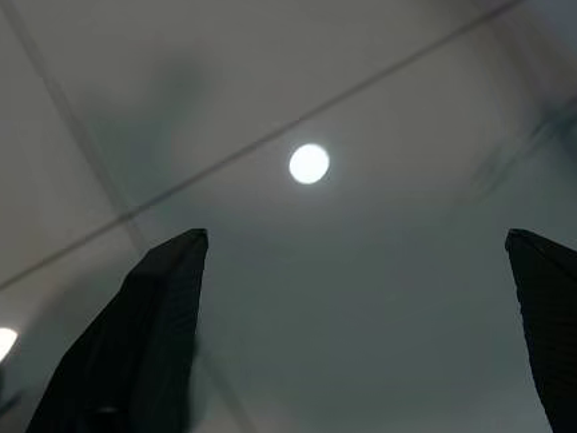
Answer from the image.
distance from camera to the spot at pixel (576, 328)?
~9 cm

what depth is the spot at pixel (325, 90) at
~66 cm

Distance from camera to the spot at pixel (526, 120): does it exceed 200 cm?
No

Distance of the spot at pixel (103, 332) from the lens?
~8 cm

Who's farther from the camera here, the spot at pixel (162, 186) or the spot at pixel (550, 285)?
The spot at pixel (162, 186)

